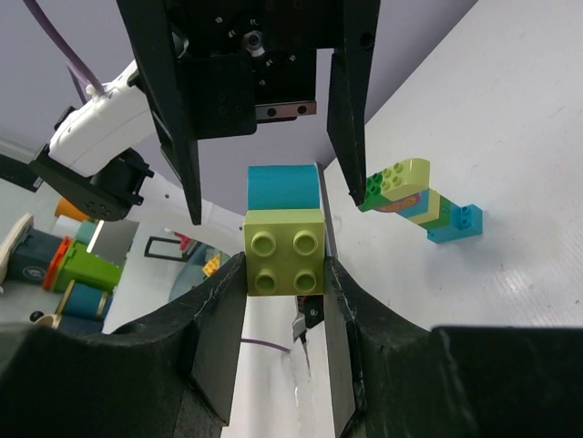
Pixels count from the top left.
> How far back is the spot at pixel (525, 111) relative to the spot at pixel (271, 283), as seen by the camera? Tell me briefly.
By about 276 mm.
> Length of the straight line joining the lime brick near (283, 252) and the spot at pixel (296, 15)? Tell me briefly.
I'd say 120 mm.
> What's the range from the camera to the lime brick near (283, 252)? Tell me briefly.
About 142 mm from the camera.
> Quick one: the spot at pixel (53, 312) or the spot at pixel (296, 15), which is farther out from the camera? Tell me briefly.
I'd go with the spot at pixel (53, 312).
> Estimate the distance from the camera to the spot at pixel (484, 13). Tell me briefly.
Close to 554 mm.
